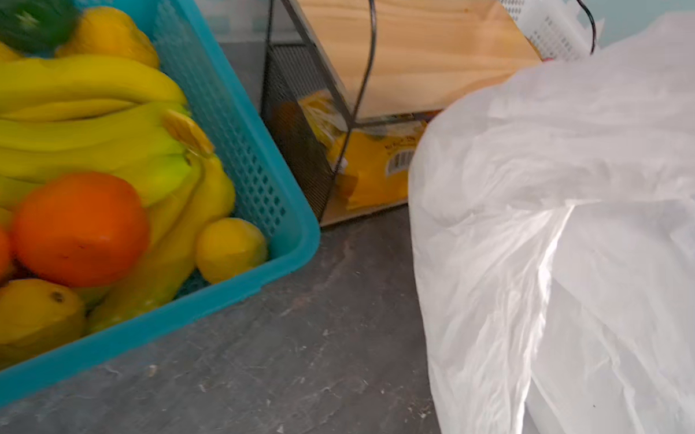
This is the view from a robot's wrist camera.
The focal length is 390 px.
the surface at (11, 140) to the yellow snack packet at (374, 163) dist: 29.0 centimeters
range the surface at (61, 221) to the surface at (178, 163): 8.9 centimeters
the yellow snack packet at (374, 163) z distance from camera: 38.9 centimeters
spatial distance the surface at (82, 114) to the surface at (158, 194): 11.3 centimeters
the surface at (41, 386) distance from viewpoint: 24.8 centimeters
farther one between the surface at (61, 221) and the surface at (74, 125): the surface at (74, 125)
